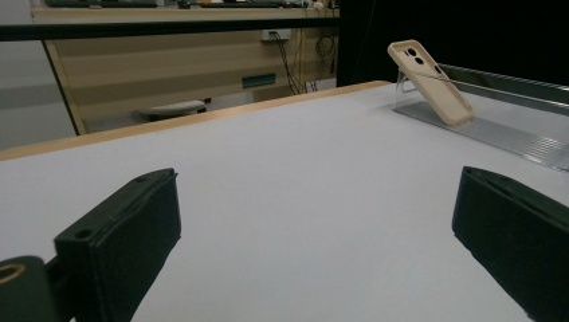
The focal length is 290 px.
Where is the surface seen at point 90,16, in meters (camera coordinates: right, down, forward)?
(-0.750, -0.557, 1.113)

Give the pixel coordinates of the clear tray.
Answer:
(509, 137)

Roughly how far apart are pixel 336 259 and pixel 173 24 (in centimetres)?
106.7

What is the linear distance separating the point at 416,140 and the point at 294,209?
9.19 inches

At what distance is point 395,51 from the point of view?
0.486 metres

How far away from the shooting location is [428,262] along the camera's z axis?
215 millimetres

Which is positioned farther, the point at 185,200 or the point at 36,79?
the point at 36,79

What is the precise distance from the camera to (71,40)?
112.9 cm

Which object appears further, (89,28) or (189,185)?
(89,28)

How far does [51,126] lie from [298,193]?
1.341m

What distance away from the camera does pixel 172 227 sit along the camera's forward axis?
0.087m

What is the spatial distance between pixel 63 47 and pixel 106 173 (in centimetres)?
113.8

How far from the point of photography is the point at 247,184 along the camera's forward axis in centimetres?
30.5

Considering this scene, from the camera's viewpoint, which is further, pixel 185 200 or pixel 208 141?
pixel 208 141

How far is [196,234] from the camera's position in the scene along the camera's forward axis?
23.9 cm

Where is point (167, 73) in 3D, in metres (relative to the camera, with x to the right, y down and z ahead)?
(-0.557, -0.415, 1.370)

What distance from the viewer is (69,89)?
1.194m

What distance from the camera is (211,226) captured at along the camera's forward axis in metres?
0.248

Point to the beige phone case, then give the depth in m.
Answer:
(430, 82), 0.475 m
